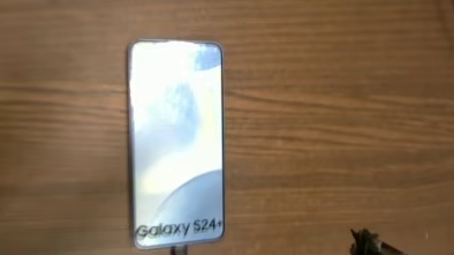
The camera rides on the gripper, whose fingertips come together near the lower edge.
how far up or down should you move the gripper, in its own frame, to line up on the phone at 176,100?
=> The gripper should go 4.2 cm down.
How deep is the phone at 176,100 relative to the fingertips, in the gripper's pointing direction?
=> The phone at 176,100 is 19.8 cm ahead.
